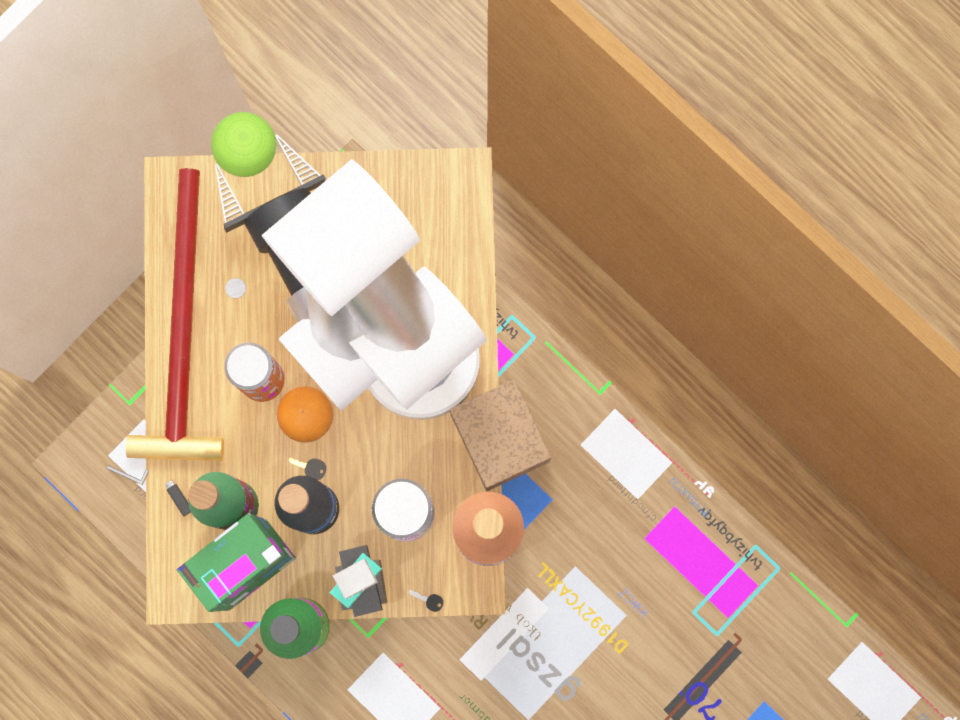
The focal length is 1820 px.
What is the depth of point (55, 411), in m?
3.030
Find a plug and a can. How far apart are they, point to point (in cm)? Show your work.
Plug: at (178, 498), depth ≈ 211.1 cm
Can: at (403, 510), depth ≈ 199.6 cm
Offset in the image plane ≈ 26.5 cm
Depth offset = 211.1 - 199.6 = 11.5 cm
Straight-line distance = sqrt(offset in the image plane^2 + depth offset^2) = sqrt(26.5^2 + 11.5^2) = 28.9 cm
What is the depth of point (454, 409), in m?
2.055
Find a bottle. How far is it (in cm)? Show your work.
Position in the image: (221, 500)
Edge pixels: (209, 473), (233, 524)
Size in the image = sqrt((233 - 209)^2 + (524 - 473)^2) = 56 px
True size ≈ 6.4 cm
Distance = focal length * true size / size in the image = 1820 * 6.4 / 56 = 208.0 cm
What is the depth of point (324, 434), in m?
2.099
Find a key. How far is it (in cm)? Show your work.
Position in the image: (312, 467)
Edge pixels: (289, 459), (325, 472)
Size in the image = sqrt((325 - 289)^2 + (472 - 459)^2) = 38 px
True size ≈ 4.4 cm
Distance = focal length * true size / size in the image = 1820 * 4.4 / 38 = 210.7 cm
